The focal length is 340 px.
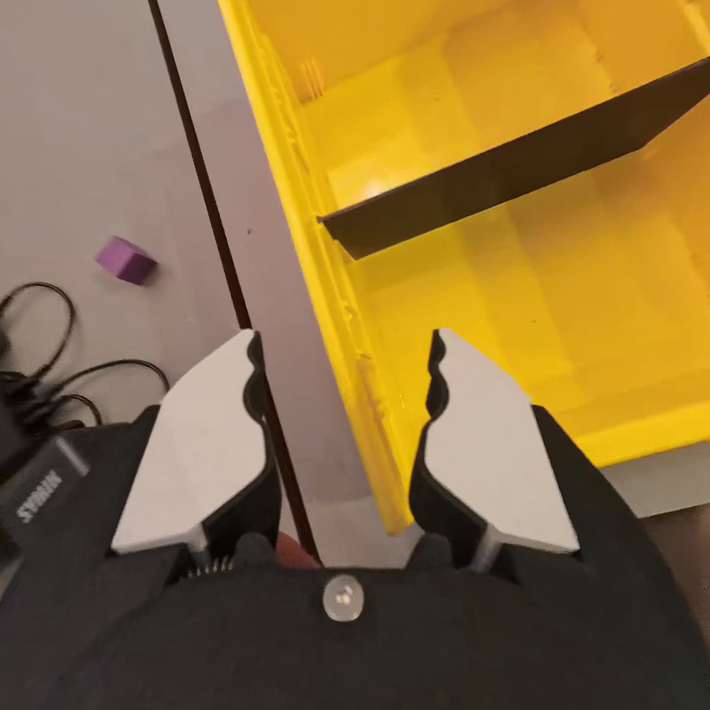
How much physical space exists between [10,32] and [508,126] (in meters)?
0.450

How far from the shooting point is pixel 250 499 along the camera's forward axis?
67mm

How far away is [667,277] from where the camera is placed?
204 mm

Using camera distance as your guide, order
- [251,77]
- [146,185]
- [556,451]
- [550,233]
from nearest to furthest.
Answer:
[556,451] → [251,77] → [550,233] → [146,185]

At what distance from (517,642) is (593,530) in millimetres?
28

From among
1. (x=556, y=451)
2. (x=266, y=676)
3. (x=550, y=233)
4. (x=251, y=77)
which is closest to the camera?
(x=266, y=676)

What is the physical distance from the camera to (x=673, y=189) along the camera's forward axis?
20.1cm

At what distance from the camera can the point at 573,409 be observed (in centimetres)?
20.1

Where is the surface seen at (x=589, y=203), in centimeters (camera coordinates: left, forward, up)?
(-14.1, 21.3, 9.1)

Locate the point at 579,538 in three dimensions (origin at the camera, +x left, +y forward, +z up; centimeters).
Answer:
(-3.9, 6.1, -3.2)

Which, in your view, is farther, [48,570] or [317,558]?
[317,558]

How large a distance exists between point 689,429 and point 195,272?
0.308 meters

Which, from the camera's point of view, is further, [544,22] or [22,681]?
[544,22]

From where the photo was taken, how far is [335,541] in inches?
8.93

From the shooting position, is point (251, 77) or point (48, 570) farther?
point (251, 77)

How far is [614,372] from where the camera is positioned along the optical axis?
0.670ft

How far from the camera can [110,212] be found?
28.7 cm

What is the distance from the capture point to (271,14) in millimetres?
193

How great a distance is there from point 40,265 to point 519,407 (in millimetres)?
388

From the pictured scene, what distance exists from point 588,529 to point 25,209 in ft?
1.446

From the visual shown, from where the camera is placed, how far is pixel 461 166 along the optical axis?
160 millimetres

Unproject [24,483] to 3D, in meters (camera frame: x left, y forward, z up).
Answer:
(0.210, 0.211, -0.082)

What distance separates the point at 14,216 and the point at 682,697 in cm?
46.2
